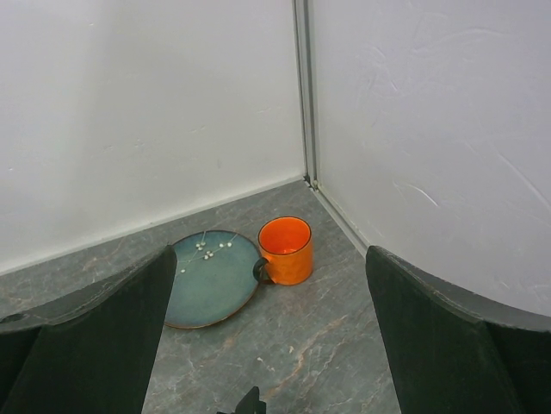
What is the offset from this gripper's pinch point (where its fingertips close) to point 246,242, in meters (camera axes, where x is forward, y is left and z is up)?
(0.484, 0.049, -0.045)

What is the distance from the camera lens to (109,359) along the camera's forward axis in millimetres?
91

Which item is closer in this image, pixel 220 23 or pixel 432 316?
pixel 432 316

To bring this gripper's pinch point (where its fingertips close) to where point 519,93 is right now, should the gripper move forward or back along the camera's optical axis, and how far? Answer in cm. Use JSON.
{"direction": "forward", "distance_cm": 14.5}

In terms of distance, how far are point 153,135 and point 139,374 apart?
2.043 ft

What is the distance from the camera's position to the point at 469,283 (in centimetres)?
42.6

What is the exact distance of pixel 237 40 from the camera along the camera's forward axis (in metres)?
0.624

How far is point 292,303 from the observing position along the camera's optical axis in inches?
21.60

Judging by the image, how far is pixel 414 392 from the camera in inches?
3.90

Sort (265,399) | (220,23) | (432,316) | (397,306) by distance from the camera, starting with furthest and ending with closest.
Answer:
(220,23) → (265,399) → (397,306) → (432,316)

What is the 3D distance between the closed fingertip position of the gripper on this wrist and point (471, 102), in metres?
0.312

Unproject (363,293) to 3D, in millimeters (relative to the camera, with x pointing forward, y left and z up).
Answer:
(546, -146, -139)

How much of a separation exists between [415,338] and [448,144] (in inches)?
13.91

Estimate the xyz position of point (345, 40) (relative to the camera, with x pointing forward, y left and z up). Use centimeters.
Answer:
(53.0, -11.4, 26.4)

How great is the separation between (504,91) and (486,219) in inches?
5.41

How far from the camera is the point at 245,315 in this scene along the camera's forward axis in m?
0.542

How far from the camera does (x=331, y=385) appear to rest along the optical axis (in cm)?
44.5

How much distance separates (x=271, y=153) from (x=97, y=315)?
2.347ft

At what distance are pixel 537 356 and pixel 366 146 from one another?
543mm

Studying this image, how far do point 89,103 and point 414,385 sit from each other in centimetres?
66.5

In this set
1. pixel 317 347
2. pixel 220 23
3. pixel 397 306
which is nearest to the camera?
pixel 397 306

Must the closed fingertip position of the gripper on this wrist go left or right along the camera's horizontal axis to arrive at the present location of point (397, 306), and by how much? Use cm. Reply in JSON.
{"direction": "right", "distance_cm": 4.3}

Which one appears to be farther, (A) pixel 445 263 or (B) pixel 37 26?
(B) pixel 37 26

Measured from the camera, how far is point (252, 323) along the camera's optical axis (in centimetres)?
52.9

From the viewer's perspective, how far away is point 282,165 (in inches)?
31.92

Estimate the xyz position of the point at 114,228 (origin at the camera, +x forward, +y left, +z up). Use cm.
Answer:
(74.7, 35.5, -4.7)

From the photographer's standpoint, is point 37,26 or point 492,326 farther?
point 37,26
